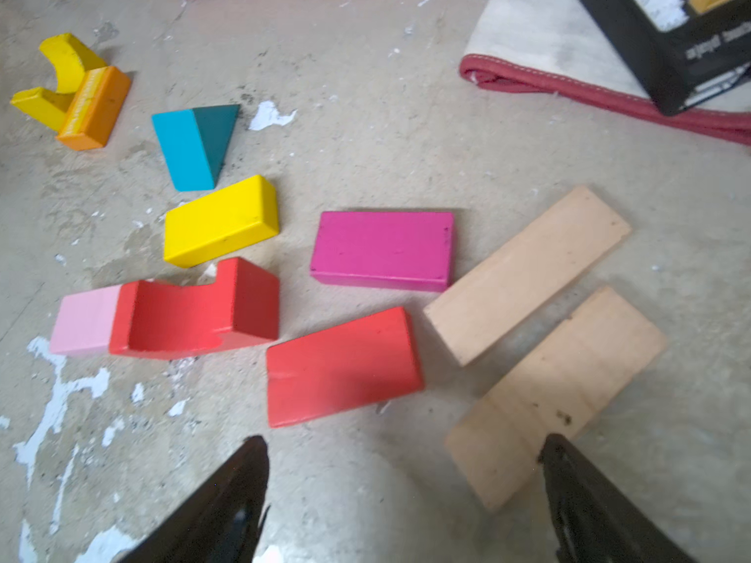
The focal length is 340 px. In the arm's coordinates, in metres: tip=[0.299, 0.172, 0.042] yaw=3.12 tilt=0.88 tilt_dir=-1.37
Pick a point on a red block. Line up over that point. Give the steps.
Red block: at (349, 367)
Spot straight below the gripper: (423, 444)
Gap right in the image ≈ -0.025 m
Gap up in the image ≈ 0.025 m
Image right, in the arm's axes = (cos(yaw), sin(yaw)) = (cos(3.12), sin(3.12)) = (-1.000, 0.022)
Image up, in the arm's axes = (-sin(yaw), cos(yaw)) = (-0.022, -1.000)
Move = gap right × image right + gap up × image up = -0.025 × (-1.000, 0.022) + 0.025 × (-0.022, -1.000) = (0.024, -0.026) m
New position = tip + move = (0.299, 0.172) + (0.024, -0.026) = (0.323, 0.146) m
Length of the move = √(0.024² + (-0.026)²) = 0.035 m
Already lined up (within 0.02 m)? 0.035 ≥ 0.02, so no
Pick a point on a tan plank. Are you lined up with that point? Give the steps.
Tan plank: at (569, 237)
Spot straight below the gripper: (423, 444)
Gap right in the image ≈ 0.060 m
Gap up in the image ≈ 0.065 m
Image right, in the arm's axes = (cos(yaw), sin(yaw)) = (cos(3.12), sin(3.12)) = (-1.000, 0.022)
Image up, in the arm's axes = (-sin(yaw), cos(yaw)) = (-0.022, -1.000)
Move = gap right × image right + gap up × image up = 0.060 × (-1.000, 0.022) + 0.065 × (-0.022, -1.000) = (-0.061, -0.064) m
New position = tip + move = (0.299, 0.172) + (-0.061, -0.064) = (0.238, 0.108) m
Length of the move = √((-0.061)² + (-0.064)²) = 0.088 m
Lined up (within 0.02 m)? 0.088 ≥ 0.02, so no
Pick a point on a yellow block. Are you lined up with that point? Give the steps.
Yellow block: at (231, 219)
Spot straight below the gripper: (423, 444)
Gap right in the image ≈ -0.091 m
Gap up in the image ≈ 0.095 m
Image right, in the arm's axes = (cos(yaw), sin(yaw)) = (cos(3.12), sin(3.12)) = (-1.000, 0.022)
Image up, in the arm's axes = (-sin(yaw), cos(yaw)) = (-0.022, -1.000)
Move = gap right × image right + gap up × image up = -0.091 × (-1.000, 0.022) + 0.095 × (-0.022, -1.000) = (0.089, -0.097) m
New position = tip + move = (0.299, 0.172) + (0.089, -0.097) = (0.388, 0.075) m
Length of the move = √(0.089² + (-0.097)²) = 0.132 m
Lined up (within 0.02 m)? 0.132 ≥ 0.02, so no
